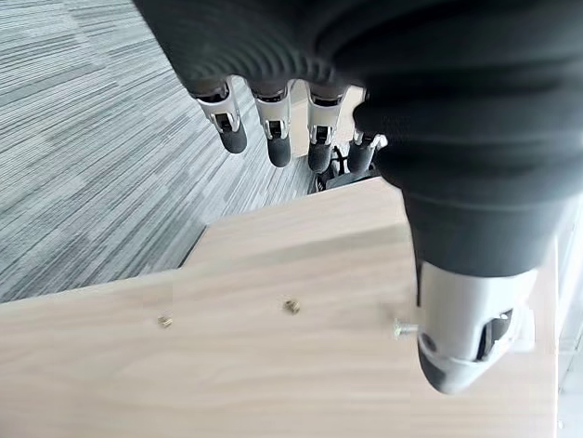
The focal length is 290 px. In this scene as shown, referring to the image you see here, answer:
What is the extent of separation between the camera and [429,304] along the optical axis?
0.238 feet

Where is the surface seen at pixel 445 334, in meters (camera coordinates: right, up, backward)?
(0.039, -0.029, -0.071)

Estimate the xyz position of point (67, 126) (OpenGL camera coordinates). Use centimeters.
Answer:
(-54.8, 22.6, -73.9)

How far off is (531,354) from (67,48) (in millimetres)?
1076

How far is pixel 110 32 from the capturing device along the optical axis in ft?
2.976

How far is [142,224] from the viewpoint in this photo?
84.9 cm

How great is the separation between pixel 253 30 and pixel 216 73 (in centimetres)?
2.7

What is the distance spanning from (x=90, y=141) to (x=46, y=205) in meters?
0.209

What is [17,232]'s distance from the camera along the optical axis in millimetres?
600

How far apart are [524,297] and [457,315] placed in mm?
14

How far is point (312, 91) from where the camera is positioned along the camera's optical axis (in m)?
0.144

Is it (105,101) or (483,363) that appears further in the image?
(105,101)

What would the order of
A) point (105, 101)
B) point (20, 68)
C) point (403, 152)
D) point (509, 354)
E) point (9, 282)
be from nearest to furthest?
point (403, 152)
point (509, 354)
point (9, 282)
point (20, 68)
point (105, 101)

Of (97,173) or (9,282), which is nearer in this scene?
(9,282)

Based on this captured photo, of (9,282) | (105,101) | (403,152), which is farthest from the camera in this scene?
(105,101)

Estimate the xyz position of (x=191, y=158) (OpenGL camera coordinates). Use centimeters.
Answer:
(-36.6, 22.0, -109.2)

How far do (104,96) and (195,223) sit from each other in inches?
17.43

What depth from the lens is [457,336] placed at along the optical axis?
6.9 cm

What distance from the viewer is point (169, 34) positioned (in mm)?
77

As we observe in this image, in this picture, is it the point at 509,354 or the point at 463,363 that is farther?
the point at 509,354

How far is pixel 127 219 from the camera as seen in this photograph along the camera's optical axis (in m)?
0.811

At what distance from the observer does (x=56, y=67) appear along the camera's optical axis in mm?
750

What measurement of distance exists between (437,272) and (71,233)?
82.4 cm
